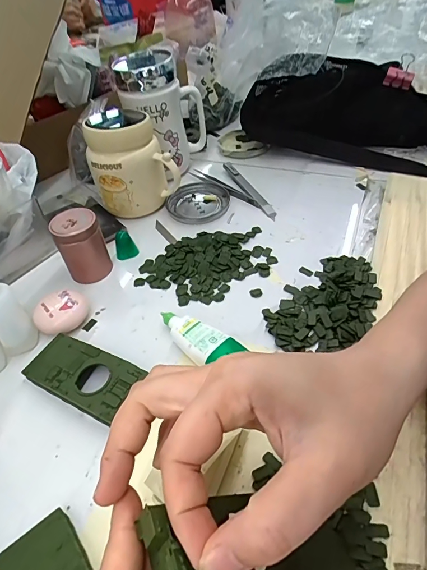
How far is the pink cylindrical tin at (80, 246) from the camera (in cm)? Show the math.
Edges: (65, 210), (98, 282)
Physical size: about 8.1 cm
Apparent size = sqrt((98 - 65)^2 + (282 - 210)^2) = 79 px
Focal length: about 370 px
Depth = focal length * physical size / apparent size = 370 * 8.1 / 79 = 37.9 cm
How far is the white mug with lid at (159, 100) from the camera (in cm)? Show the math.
Edges: (113, 62), (189, 166)
Physical size: about 16.7 cm
Apparent size = sqrt((189 - 113)^2 + (166 - 62)^2) = 129 px
Depth = focal length * physical size / apparent size = 370 * 16.7 / 129 = 47.9 cm
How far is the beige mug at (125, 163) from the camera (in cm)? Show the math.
Edges: (106, 109), (150, 214)
Physical size: about 13.7 cm
Apparent size = sqrt((150 - 106)^2 + (214 - 109)^2) = 114 px
Depth = focal length * physical size / apparent size = 370 * 13.7 / 114 = 44.5 cm
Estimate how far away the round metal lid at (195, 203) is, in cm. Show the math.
Edges: (165, 202), (229, 202)
Physical size: about 8.2 cm
Apparent size = 229 - 165 = 64 px
Depth = focal length * physical size / apparent size = 370 * 8.2 / 64 = 47.4 cm
